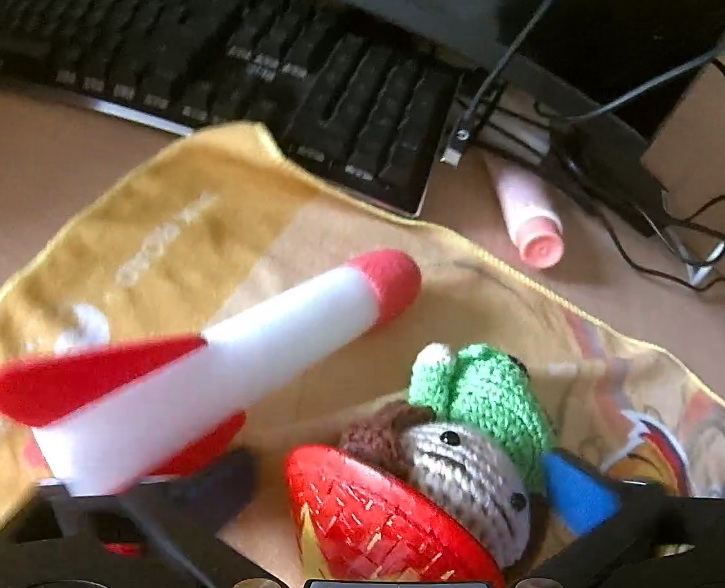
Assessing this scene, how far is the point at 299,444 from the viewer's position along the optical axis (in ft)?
0.541

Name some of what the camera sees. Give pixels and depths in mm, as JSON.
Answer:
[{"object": "grey crochet toy", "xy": [460, 477], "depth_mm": 111}, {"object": "yellow printed cloth", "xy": [173, 220], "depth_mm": 210}, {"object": "shiny red container", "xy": [378, 521], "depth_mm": 95}, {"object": "black keyboard", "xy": [204, 67], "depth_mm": 244}, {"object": "green crochet toy", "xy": [485, 399], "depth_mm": 160}, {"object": "pink tube", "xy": [528, 214], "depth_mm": 278}]

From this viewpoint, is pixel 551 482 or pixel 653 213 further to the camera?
pixel 653 213

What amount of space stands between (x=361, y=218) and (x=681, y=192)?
34.1 cm

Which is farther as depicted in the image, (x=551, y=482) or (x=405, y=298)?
(x=405, y=298)

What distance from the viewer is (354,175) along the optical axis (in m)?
0.250

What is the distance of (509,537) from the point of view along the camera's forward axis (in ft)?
0.353

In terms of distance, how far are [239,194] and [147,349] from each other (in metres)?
0.121

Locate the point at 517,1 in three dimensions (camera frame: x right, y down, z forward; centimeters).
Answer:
(7.8, -15.8, 21.3)

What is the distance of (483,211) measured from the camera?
0.977ft

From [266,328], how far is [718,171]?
1.432 ft

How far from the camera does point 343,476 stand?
3.95 inches

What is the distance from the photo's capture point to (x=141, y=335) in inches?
6.75

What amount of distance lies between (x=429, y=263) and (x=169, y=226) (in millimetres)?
130

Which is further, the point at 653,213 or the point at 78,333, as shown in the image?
the point at 653,213

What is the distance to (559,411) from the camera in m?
0.218

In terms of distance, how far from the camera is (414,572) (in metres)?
0.091

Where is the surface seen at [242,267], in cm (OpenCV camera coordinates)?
(-5.3, -1.2, 20.8)
